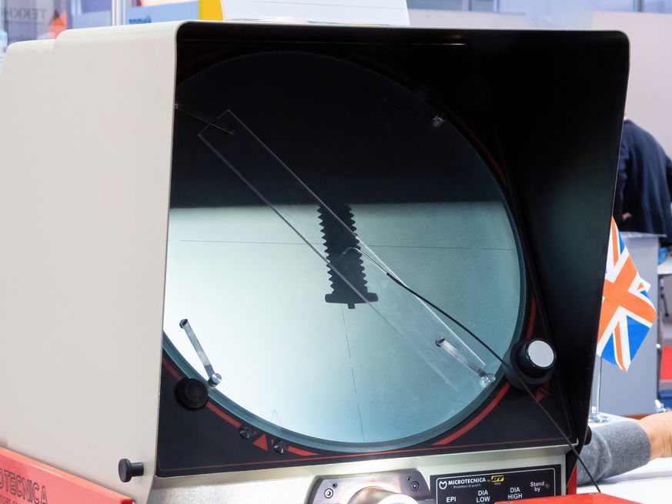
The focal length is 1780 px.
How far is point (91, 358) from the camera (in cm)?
167.4
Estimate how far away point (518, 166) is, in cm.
186.2
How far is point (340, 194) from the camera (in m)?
1.760
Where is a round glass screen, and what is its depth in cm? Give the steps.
Position in the image: (335, 253)
Endpoints: (229, 61), (432, 433)
Apparent span = √((432 − 229)² + (433 − 61)²) = 424 px
True span ≈ 41.7 cm
Depth = focal length × true span ÷ apparent span = 1780 × 41.7 ÷ 424 = 175.1 cm
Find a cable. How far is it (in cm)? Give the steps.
Position in the image: (505, 365)
Endpoints: (384, 270), (601, 492)
Apparent span = √((601 − 384)² + (492 − 270)²) = 310 px
True span ≈ 31.6 cm
Depth = focal length × true span ÷ apparent span = 1780 × 31.6 ÷ 310 = 181.4 cm
